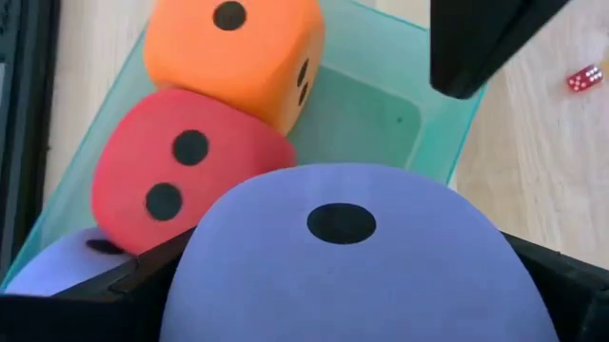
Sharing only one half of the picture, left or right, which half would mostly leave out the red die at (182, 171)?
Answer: right
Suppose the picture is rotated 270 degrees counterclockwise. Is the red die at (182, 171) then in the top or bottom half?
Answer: top
